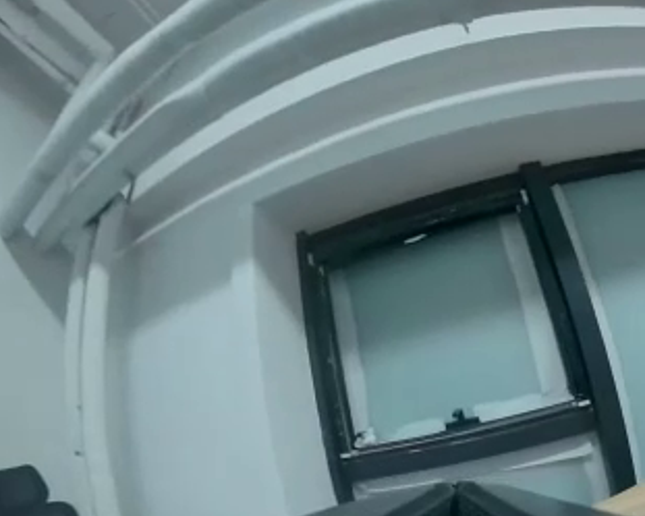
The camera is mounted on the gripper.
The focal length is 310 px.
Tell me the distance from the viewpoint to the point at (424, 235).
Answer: That's 43.2 inches.
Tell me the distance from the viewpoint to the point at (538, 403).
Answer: That's 29.1 inches.
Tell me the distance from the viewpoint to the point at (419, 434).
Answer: That's 35.3 inches.
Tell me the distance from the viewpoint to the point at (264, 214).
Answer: That's 46.1 inches.
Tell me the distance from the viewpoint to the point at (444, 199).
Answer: That's 43.6 inches.
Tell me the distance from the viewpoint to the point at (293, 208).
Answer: That's 46.7 inches.
